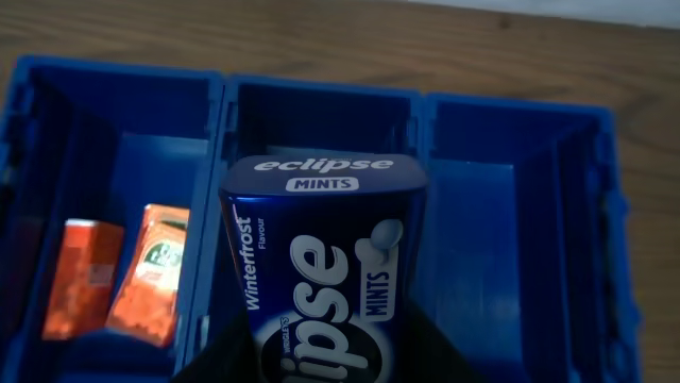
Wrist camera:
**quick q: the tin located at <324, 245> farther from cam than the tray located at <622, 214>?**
No

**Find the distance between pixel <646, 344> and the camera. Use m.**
0.244

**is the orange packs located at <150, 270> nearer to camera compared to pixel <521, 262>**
Yes

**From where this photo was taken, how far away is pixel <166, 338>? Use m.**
0.200

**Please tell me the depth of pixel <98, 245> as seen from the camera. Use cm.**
20.6

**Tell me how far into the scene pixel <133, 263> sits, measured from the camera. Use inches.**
8.3

